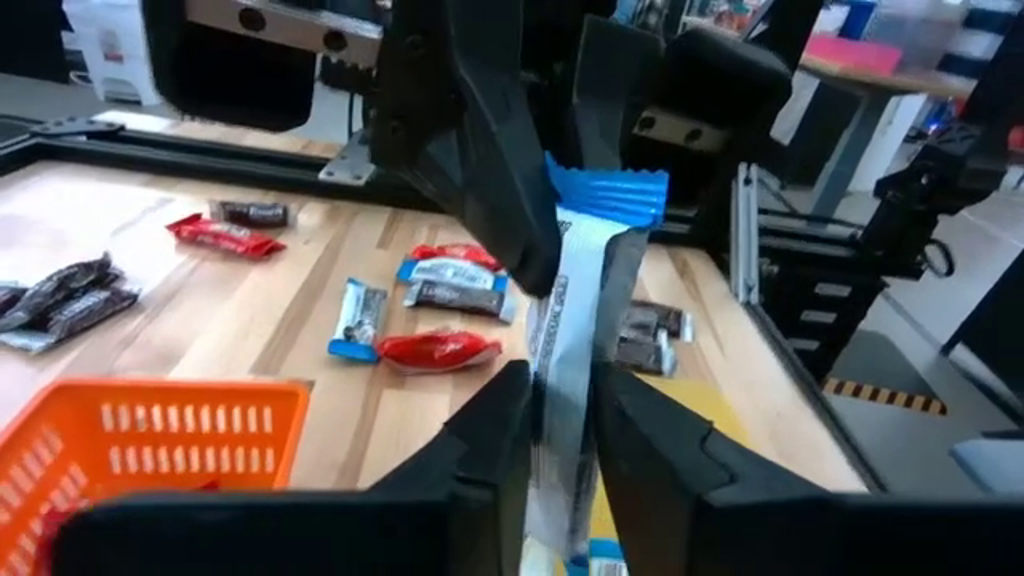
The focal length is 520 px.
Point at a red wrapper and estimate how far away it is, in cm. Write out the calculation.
Pixel: (197, 231)
Edges: (173, 222), (278, 249)
Span in the image = sqrt((278 - 173)^2 + (249 - 222)^2) = 108 px
Physical span: about 9.5 cm
Depth = focal length * physical span / span in the image = 520 * 9.5 / 108 = 45.7 cm
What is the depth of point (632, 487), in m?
0.078
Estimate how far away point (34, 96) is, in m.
3.212
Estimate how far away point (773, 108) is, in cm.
17.4
